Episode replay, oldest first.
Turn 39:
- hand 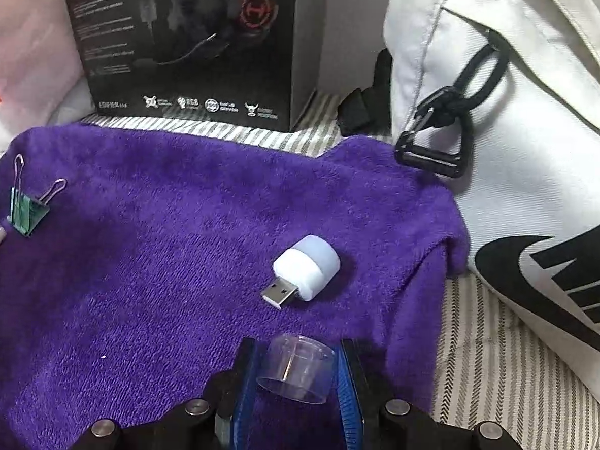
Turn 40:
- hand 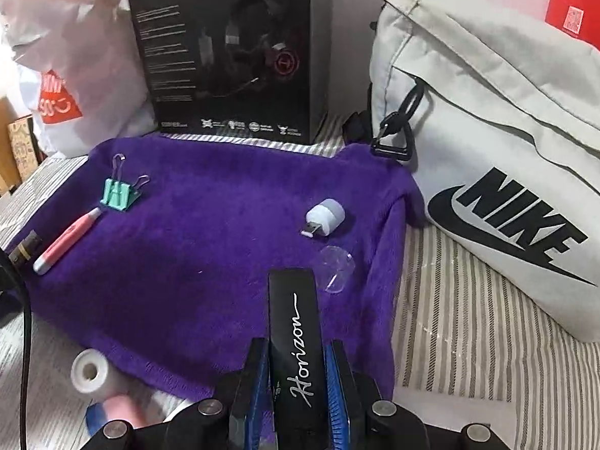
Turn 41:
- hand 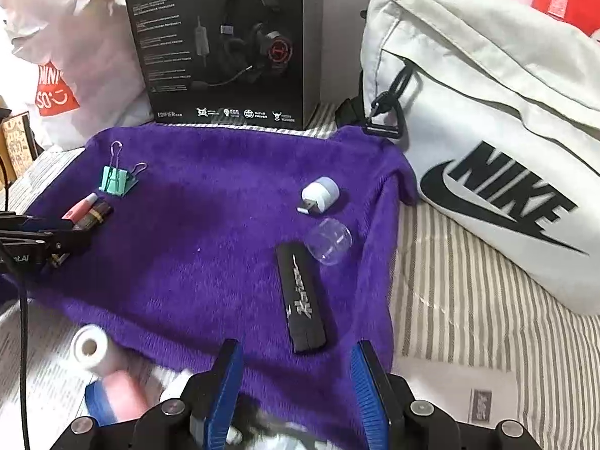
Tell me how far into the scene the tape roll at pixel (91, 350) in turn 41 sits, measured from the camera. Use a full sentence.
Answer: The tape roll at pixel (91, 350) in turn 41 lies at roughly 15.5 cm from the camera.
